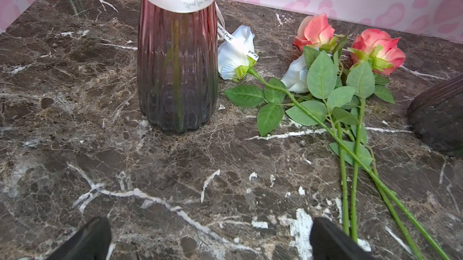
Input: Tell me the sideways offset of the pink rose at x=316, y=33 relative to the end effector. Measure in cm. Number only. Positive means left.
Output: -19.0
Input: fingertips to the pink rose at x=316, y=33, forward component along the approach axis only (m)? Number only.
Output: 0.329
